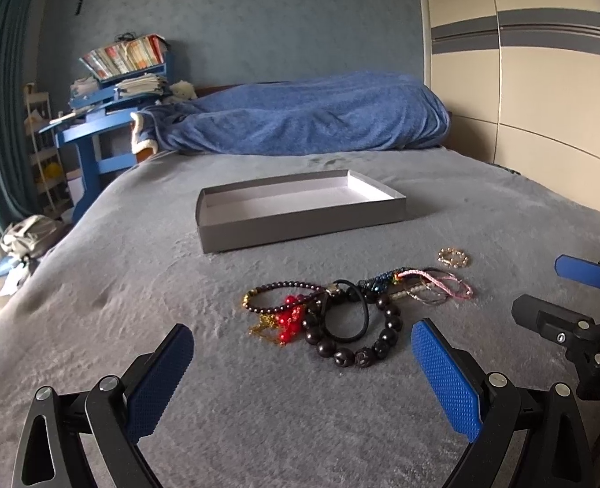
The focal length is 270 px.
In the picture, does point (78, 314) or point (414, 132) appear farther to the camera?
point (414, 132)

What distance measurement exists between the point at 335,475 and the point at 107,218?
1.746ft

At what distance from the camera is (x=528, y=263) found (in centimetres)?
26.3

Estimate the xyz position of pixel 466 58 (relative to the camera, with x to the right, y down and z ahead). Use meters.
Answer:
(1.121, -1.263, 1.257)

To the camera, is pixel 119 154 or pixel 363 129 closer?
pixel 363 129

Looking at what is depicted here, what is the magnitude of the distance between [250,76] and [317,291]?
180.7 centimetres

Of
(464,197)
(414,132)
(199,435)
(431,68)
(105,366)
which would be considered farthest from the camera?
(431,68)

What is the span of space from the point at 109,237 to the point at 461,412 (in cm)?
46.8

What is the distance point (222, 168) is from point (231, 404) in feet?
2.316

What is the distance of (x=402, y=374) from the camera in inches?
6.27

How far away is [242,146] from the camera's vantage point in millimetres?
1010

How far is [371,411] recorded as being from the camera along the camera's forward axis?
13.7cm

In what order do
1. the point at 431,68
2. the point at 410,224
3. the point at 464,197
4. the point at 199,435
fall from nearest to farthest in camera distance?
the point at 199,435
the point at 410,224
the point at 464,197
the point at 431,68

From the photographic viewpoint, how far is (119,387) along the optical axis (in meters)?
0.060

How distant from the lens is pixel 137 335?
0.195 meters

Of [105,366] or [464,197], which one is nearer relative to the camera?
[105,366]

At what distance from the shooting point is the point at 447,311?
8.32 inches

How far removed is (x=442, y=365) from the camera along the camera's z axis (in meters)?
0.078

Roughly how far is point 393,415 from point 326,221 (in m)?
0.250

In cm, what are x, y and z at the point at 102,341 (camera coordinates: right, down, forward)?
(-17.6, 8.5, 18.3)

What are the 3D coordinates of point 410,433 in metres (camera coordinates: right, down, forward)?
(0.063, 0.108, 0.118)

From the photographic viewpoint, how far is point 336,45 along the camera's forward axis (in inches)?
60.78

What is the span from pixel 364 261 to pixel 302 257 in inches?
2.70
